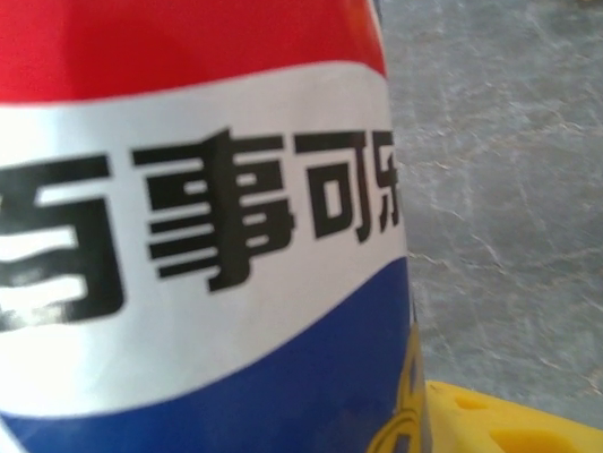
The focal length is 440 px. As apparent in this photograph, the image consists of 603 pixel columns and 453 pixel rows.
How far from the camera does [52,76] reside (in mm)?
45

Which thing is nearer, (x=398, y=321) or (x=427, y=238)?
(x=398, y=321)

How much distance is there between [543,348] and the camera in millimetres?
186

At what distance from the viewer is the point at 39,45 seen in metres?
0.044

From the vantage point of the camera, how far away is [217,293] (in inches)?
1.98

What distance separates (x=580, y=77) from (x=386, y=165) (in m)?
0.203

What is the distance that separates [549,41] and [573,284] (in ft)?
0.417

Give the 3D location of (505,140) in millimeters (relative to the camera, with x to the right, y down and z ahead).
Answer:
(101, -42, 222)

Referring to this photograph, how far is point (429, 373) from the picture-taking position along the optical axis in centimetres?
19.9

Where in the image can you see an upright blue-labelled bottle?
(171,249)

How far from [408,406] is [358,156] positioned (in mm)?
38

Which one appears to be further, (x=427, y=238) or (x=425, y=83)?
(x=425, y=83)

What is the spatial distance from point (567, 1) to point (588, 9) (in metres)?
0.012

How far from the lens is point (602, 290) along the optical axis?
0.608 feet

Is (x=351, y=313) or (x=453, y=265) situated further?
(x=453, y=265)

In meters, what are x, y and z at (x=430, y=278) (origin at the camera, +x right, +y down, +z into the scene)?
(0.061, 0.025, 0.213)

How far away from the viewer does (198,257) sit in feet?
0.163

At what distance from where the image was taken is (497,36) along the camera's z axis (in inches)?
9.54
